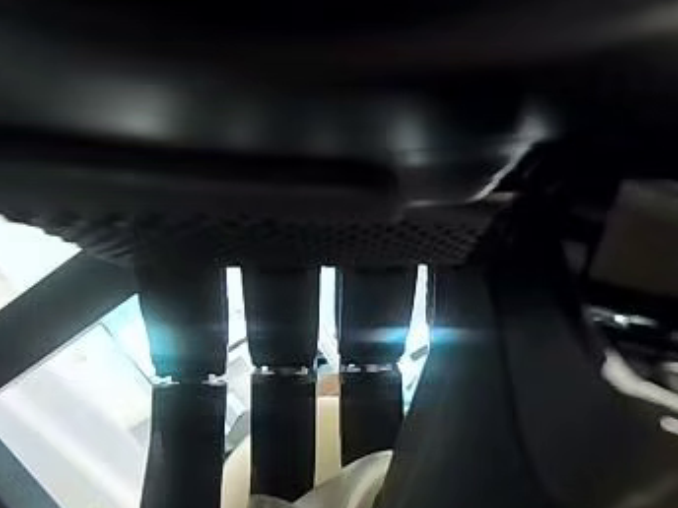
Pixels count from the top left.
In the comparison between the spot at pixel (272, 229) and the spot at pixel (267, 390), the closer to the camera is the spot at pixel (272, 229).
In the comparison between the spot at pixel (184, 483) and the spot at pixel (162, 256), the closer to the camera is the spot at pixel (162, 256).
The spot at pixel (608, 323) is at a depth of 6.0 centimeters.
